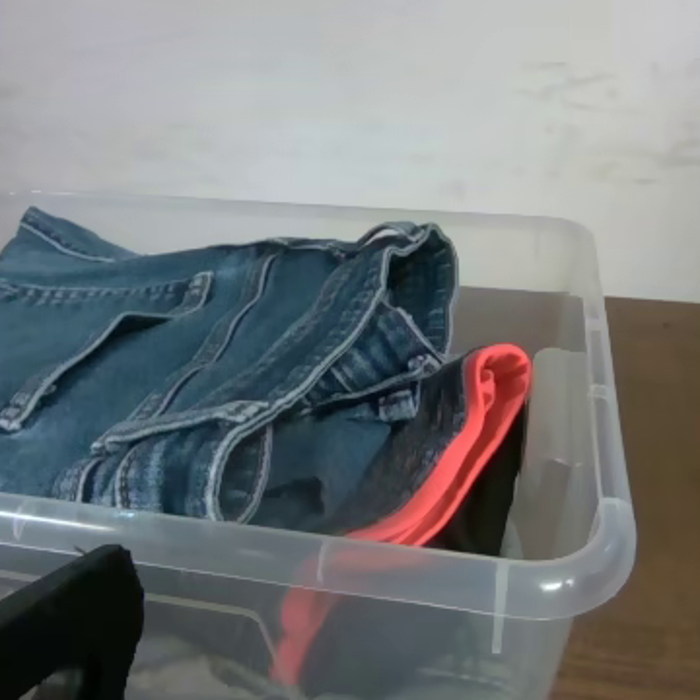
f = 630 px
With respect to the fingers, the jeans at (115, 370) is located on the left.
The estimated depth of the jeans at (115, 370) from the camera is ten inches.
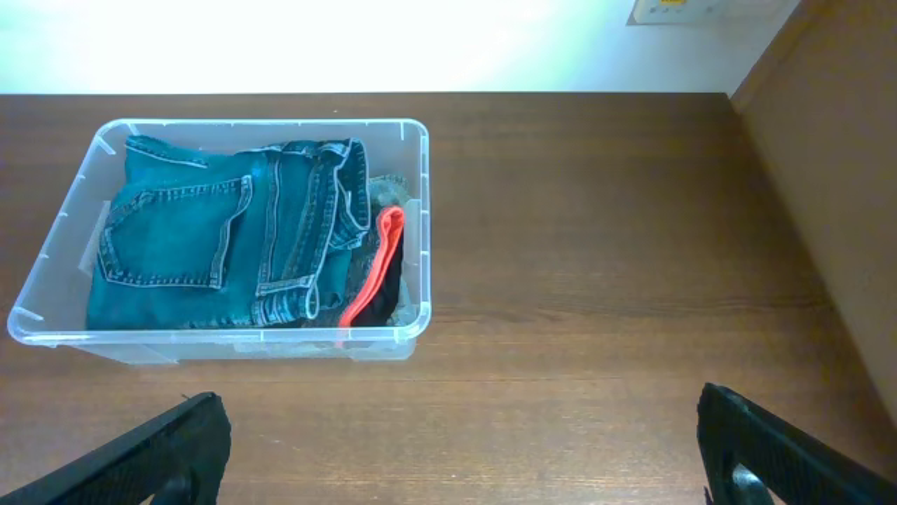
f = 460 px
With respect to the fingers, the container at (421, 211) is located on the left.
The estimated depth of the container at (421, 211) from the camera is nineteen inches.
